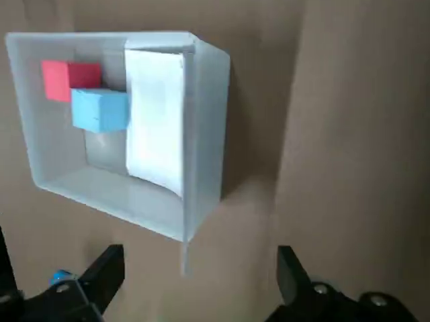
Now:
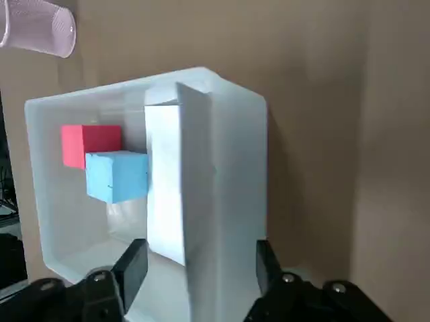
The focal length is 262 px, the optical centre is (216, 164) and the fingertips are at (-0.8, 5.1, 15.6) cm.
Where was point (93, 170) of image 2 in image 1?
[79, 104]
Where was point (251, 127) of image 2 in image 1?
[218, 77]
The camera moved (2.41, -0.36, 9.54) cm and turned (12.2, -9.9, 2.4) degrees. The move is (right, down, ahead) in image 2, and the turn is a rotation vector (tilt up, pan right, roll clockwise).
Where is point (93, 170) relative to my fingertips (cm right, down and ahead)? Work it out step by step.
Match in image 1: (79, 104)
Lens distortion: small
Without the rotation = (79, 104) rotated by (-12.2, 9.9, -2.4) degrees = (134, 167)
Shift in x = 134 - 93 = 41 px
Pixels from centre = 134 - 216 = -82 px
Depth = (focal length × move right - pixels from centre × move ahead) / shift = (262 × 2.41 - (-82) × 9.54) / 41 = (631.42 - (-782.28)) / 41 = 1413.7 / 41 = 34.5 cm
Right of the camera = (x - centre x) × depth / focal length = (93 - 216) × 34.5 / 262 = -16.2 cm
Down from the camera = (y - centre y) × depth / focal length = (170 - 164) × 34.5 / 262 = 0.8 cm
Offset = (right, down, depth) - fingertips = (-16.2, 0.8, 34.5) - (-0.8, 5.1, 15.6) = (-15.4, -4.3, 18.9) cm
Between the fingers? no
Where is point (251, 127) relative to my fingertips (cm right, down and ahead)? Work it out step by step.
Match in image 1: (218, 77)
Lens distortion: small
Without the rotation = (218, 77) rotated by (-12.2, 9.9, -2.4) degrees = (260, 134)
Shift in x = 260 - 251 = 9 px, too small to triangulate
Depth by eye ≈ 23.4 cm
Right of the camera = (x - centre x) × depth / focal length = (251 - 216) × 23.4 / 262 = 3.1 cm
Down from the camera = (y - centre y) × depth / focal length = (127 - 164) × 23.4 / 262 = -3.3 cm
Offset = (right, down, depth) - fingertips = (3.1, -3.3, 23.4) - (-0.8, 5.1, 15.6) = (3.9, -8.4, 7.8) cm
Between the fingers? no
